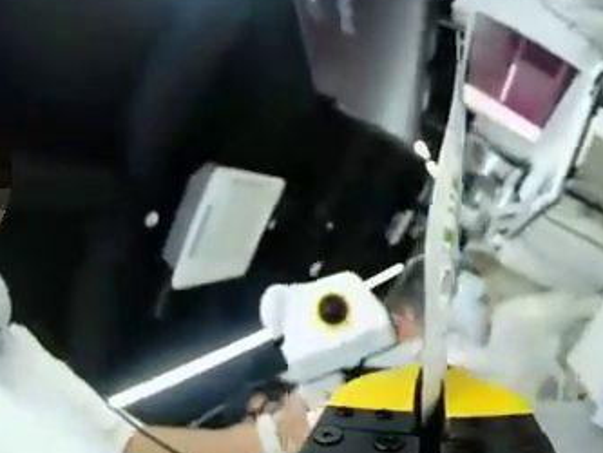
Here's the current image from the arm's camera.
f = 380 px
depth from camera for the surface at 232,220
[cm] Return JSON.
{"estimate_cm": 277.9}
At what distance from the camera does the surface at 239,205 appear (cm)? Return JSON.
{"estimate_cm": 275.2}
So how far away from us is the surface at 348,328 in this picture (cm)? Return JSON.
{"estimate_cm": 25.9}
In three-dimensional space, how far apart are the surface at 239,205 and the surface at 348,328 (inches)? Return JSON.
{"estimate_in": 100.3}
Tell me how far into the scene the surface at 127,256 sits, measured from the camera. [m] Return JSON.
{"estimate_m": 2.542}
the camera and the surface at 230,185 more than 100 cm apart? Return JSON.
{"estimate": true}
